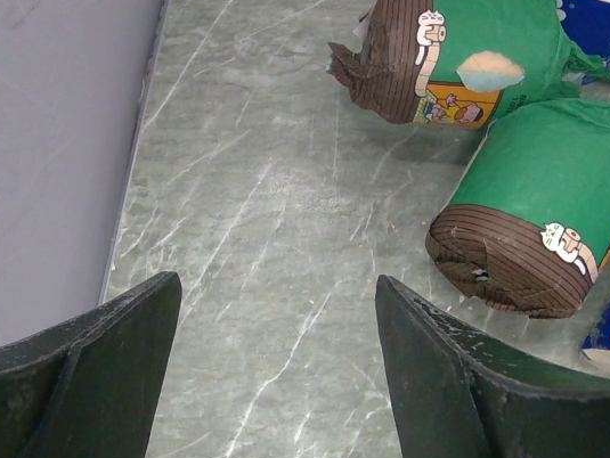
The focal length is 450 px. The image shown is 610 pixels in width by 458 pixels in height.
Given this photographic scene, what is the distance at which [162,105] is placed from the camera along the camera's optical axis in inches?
16.87

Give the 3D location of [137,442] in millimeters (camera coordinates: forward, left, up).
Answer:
(111, 43, -54)

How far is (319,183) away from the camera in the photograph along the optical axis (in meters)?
0.403

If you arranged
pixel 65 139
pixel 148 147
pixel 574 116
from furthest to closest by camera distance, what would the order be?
pixel 148 147
pixel 65 139
pixel 574 116

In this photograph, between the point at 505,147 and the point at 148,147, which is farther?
the point at 148,147

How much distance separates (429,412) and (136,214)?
0.364 m

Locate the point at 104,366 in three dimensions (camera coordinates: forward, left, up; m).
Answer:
(0.091, 0.042, -0.028)

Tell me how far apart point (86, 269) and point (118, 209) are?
6.5 cm

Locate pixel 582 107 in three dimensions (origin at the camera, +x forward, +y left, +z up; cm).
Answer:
(30.5, -18.8, 8.2)

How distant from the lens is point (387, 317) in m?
0.138

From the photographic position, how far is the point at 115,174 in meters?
0.415

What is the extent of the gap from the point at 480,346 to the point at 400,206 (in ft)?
1.027

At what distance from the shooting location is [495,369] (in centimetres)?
7.6

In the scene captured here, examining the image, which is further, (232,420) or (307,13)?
(307,13)

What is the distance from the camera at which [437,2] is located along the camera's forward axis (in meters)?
0.322

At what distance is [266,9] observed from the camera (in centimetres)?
44.4

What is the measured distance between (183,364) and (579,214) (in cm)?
31.7

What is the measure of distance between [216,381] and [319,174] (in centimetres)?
20.0

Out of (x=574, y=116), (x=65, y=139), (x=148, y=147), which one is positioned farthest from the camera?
(x=148, y=147)

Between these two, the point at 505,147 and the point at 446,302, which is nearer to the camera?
the point at 505,147

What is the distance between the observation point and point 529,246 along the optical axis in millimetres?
280

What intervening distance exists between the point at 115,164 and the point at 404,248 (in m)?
0.275

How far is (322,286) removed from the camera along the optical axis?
383 millimetres
